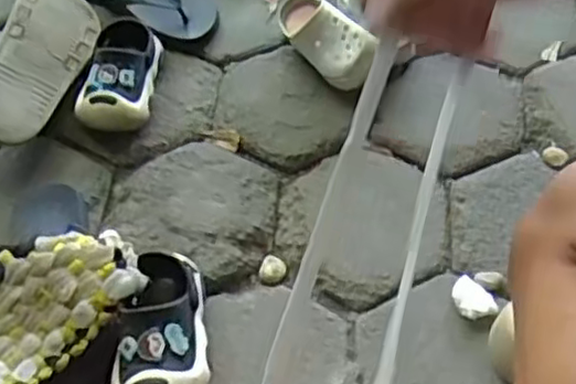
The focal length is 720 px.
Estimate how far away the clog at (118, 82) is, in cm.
91.3
